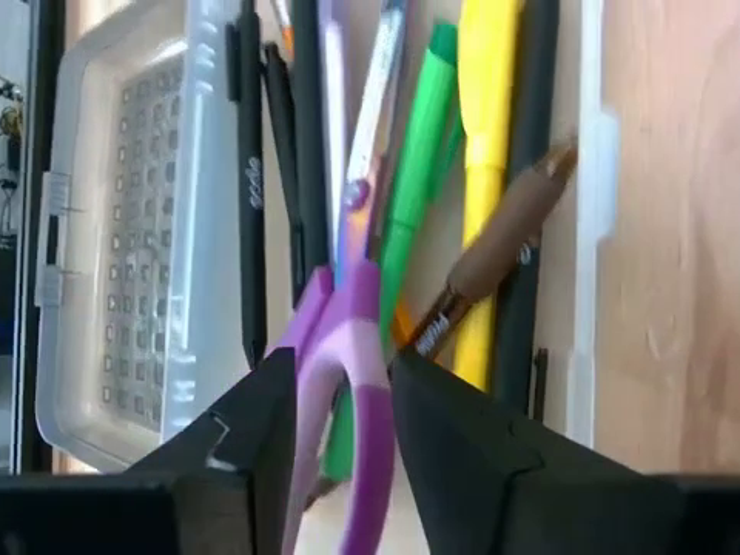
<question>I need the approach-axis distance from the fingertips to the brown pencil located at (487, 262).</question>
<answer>About 2.4 cm.</answer>
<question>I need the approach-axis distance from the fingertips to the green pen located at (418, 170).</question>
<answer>About 5.0 cm.</answer>
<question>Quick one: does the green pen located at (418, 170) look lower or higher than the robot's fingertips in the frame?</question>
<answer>In the frame, the green pen located at (418, 170) appears higher than the robot's fingertips.</answer>
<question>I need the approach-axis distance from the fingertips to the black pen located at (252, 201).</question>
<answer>About 8.8 cm.</answer>
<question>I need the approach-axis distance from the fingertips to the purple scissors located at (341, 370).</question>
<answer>About 1.3 cm.</answer>
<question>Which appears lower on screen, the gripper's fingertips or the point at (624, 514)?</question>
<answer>The point at (624, 514) is lower in the camera image.</answer>
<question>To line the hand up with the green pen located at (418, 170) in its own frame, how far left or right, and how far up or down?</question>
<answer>Move the gripper 2.4 cm right and 3.7 cm up.</answer>
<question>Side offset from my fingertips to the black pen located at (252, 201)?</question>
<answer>2.8 cm left, more or less.</answer>
